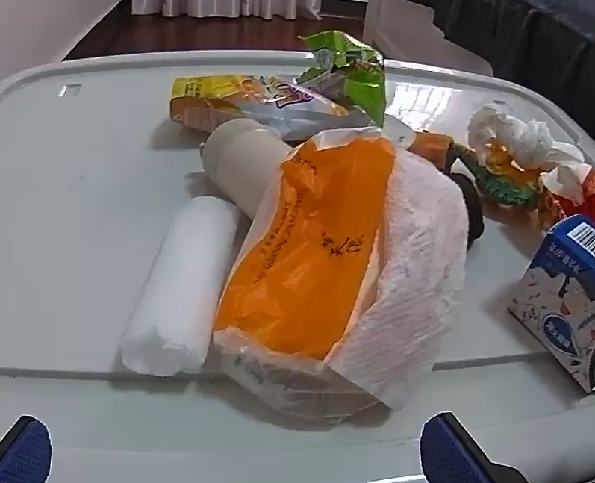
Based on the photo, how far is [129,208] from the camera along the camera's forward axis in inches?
10.51

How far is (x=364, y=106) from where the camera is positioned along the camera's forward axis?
13.77 inches

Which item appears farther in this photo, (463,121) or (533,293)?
(463,121)

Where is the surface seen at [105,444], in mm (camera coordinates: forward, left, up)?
(156, 74, -79)

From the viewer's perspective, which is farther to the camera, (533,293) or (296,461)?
(533,293)

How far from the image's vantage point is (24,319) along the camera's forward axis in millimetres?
195

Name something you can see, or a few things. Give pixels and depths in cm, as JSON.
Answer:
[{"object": "torn blue-and-white carton", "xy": [585, 296], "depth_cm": 19.3}, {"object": "orange tissue pack", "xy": [309, 266], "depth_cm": 18.7}, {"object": "green wrapper", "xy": [343, 69], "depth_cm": 35.8}, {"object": "yellow wrapper", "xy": [234, 98], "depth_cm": 31.3}, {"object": "white roll", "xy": [182, 281], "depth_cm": 19.9}]

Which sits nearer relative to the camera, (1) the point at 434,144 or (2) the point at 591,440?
(2) the point at 591,440

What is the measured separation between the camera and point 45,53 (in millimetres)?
1045

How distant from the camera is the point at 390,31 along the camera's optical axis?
125.7cm

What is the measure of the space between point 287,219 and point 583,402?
0.182 m

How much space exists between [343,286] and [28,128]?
1.029 feet

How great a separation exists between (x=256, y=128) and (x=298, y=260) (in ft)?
0.385

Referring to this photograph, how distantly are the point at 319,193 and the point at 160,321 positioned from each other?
0.088 metres

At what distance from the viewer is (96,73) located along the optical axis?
0.423m

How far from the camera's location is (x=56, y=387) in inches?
6.79

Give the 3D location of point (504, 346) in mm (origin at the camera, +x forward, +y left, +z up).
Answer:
(218, -109, -51)

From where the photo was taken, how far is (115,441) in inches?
6.23
